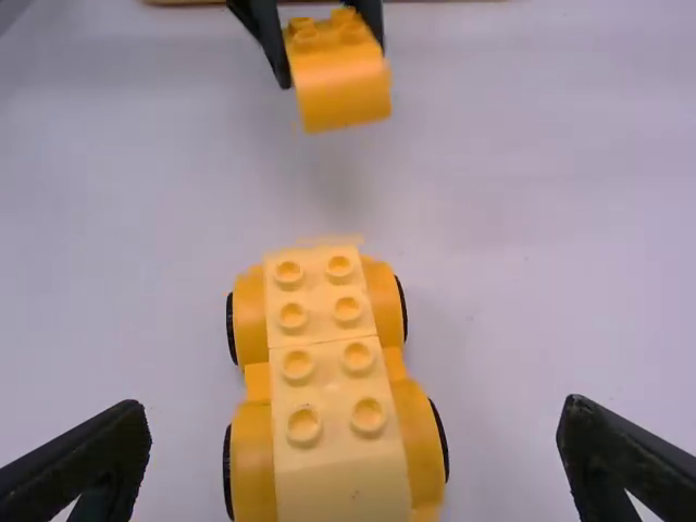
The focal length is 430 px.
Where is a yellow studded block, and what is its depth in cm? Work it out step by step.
Position in the image: (339, 67)
Opposite edges: (293, 78), (384, 58)
Size in pixels = sqrt((384 - 293)^2 + (78 - 58)^2) = 93 px
True size: about 3.2 cm
Distance from the camera = focal length * true size / size in pixels = 430 * 3.2 / 93 = 14.8 cm
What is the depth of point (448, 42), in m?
0.345
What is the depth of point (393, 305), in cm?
14.3
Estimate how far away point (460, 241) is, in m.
0.204
